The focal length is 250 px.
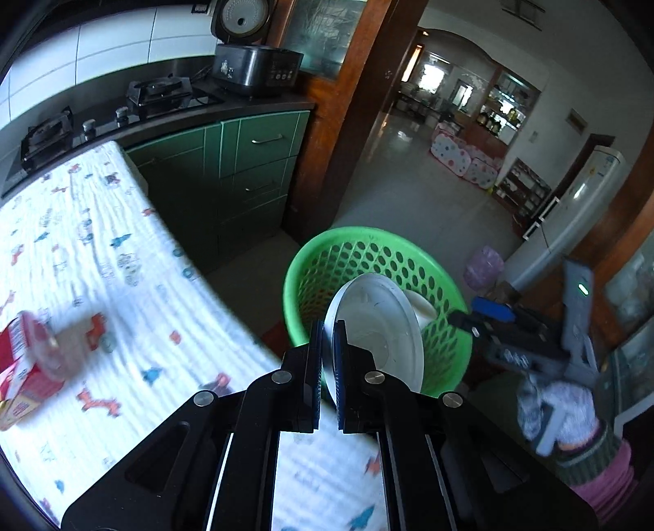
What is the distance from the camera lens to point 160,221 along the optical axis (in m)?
0.260

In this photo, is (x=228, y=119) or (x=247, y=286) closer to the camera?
(x=228, y=119)

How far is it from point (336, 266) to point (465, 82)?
5301mm

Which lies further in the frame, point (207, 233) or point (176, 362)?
point (207, 233)

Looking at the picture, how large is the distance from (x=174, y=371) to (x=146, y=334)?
45 mm

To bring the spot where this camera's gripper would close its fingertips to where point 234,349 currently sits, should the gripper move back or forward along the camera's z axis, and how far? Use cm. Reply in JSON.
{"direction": "forward", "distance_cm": 6.8}

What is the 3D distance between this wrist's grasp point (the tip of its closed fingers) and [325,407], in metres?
0.105

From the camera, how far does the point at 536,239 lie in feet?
4.418

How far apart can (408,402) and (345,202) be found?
1.772m

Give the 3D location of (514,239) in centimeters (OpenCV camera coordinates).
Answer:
(230.9, -30.8, 251.2)

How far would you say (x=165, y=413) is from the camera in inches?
5.58

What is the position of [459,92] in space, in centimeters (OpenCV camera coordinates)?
(255.6, -336.2, 360.5)

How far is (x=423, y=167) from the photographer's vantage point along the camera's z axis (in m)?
2.835

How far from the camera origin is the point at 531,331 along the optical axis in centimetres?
20.5

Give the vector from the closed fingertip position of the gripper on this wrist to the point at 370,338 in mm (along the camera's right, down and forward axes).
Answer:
(27, 14, 30)

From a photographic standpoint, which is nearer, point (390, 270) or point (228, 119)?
point (390, 270)

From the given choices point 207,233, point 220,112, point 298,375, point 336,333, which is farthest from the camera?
point 207,233

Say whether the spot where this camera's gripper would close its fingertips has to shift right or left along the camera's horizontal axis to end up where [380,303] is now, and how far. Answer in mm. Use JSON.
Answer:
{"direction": "right", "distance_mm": 35}

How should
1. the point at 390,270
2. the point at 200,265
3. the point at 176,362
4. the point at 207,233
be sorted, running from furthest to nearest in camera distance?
the point at 200,265
the point at 207,233
the point at 390,270
the point at 176,362

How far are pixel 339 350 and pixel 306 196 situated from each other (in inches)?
44.13

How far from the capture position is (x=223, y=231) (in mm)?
964

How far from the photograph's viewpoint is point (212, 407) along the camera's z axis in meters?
0.061

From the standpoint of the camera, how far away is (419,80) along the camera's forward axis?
13.376 feet

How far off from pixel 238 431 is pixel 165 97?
910 millimetres

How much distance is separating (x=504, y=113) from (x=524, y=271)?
3595mm

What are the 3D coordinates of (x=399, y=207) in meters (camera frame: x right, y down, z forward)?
(0.576, -0.459, 1.970)

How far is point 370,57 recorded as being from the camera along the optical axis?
661 mm
